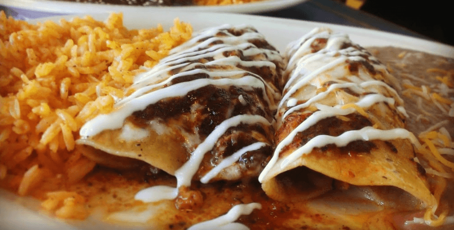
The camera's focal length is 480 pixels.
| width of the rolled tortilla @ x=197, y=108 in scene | 4.3 cm |
